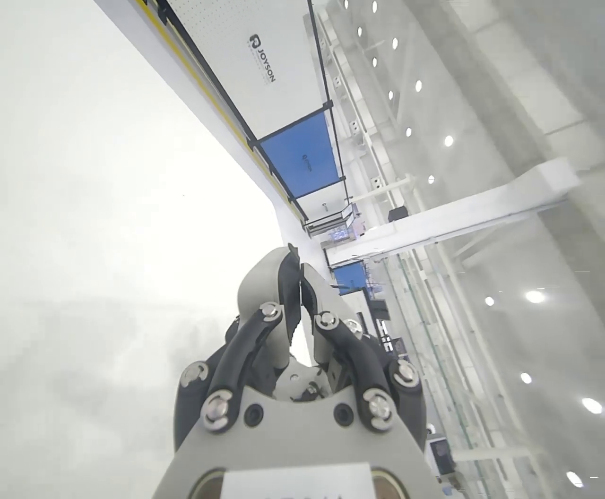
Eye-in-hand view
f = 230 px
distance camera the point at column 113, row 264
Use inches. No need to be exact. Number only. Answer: 8
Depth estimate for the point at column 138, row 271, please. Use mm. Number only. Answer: 223
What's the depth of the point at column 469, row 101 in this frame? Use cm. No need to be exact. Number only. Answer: 357
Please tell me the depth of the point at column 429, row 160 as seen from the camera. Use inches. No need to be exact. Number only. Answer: 190
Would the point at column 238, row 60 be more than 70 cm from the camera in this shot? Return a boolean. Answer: True
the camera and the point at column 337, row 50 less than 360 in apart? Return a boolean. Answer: True
